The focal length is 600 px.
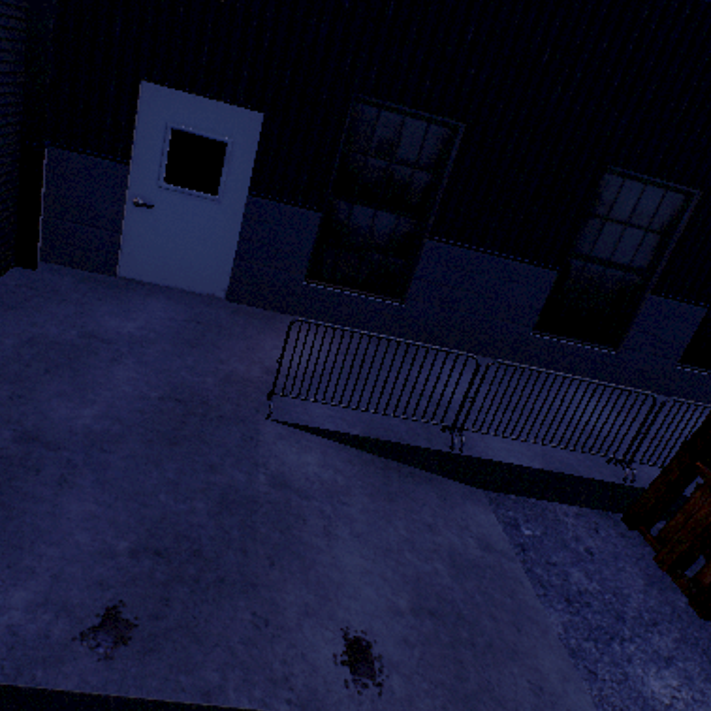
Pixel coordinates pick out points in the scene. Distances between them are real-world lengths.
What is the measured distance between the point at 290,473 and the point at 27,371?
2.59 m

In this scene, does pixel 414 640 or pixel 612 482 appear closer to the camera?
pixel 414 640

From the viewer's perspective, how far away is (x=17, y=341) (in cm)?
571

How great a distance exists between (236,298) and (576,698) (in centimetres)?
609

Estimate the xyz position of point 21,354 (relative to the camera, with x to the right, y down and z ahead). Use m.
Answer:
(-3.21, -0.01, 5.51)

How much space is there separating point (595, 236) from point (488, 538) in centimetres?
515

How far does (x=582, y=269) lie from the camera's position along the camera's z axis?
29.8ft

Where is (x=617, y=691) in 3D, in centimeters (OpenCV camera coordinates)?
(189, 246, 451)

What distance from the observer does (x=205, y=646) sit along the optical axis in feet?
10.9

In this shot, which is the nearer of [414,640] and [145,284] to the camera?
[414,640]

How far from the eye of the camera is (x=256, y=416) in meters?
5.76

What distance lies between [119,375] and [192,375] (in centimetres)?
75

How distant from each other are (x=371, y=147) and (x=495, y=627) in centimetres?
587

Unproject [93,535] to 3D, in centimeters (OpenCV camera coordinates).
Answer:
(-173, 118, 379)

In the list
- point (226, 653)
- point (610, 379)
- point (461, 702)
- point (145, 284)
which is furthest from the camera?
point (610, 379)

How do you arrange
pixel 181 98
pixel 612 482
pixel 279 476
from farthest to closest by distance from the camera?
pixel 181 98 → pixel 612 482 → pixel 279 476

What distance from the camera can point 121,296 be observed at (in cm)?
745

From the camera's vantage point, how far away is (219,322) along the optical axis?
758cm

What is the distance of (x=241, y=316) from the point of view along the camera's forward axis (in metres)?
7.98

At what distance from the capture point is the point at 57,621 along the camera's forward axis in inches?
124

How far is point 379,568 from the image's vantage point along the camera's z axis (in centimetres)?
456

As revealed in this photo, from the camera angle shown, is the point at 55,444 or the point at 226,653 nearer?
the point at 226,653

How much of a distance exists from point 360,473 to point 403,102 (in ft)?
15.4
